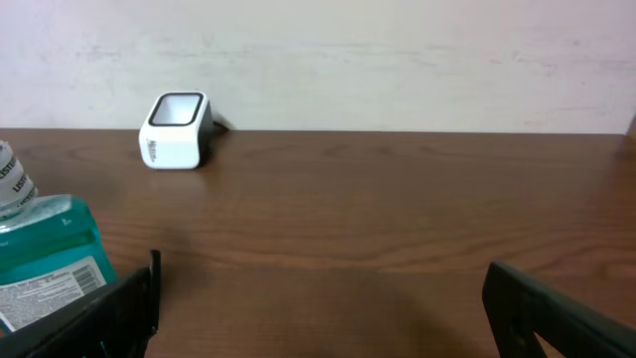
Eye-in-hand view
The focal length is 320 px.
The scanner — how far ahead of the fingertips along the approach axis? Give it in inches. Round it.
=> 15in
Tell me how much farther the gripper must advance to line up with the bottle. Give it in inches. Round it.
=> 3in
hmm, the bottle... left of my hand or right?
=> left
